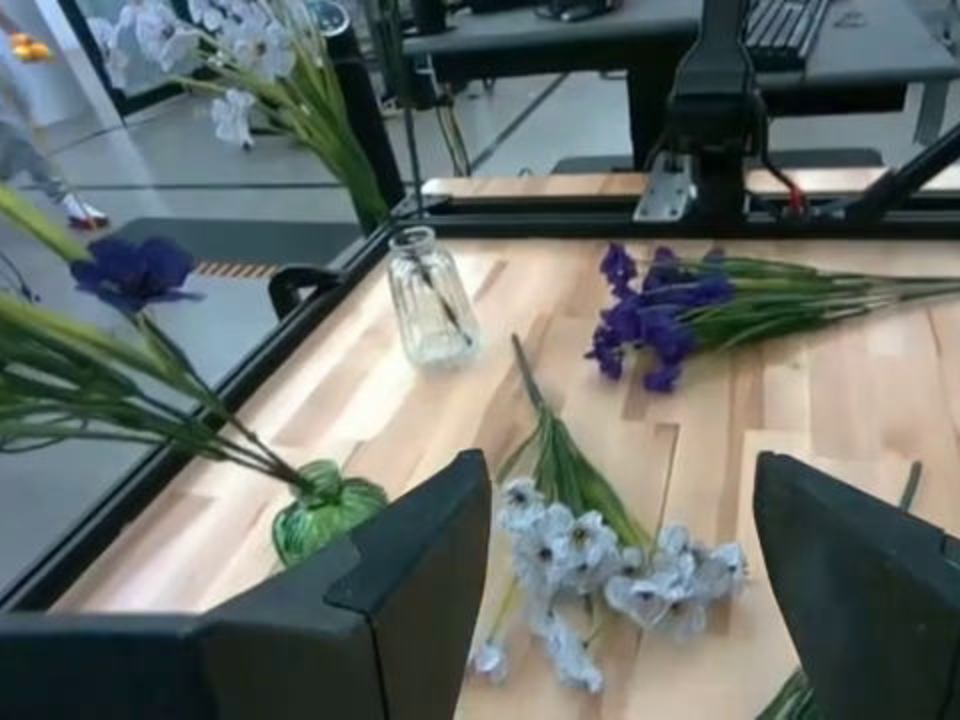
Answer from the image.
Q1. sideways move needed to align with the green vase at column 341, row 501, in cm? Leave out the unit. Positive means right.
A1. -13.3

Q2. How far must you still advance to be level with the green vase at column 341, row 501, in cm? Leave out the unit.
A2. 20.9

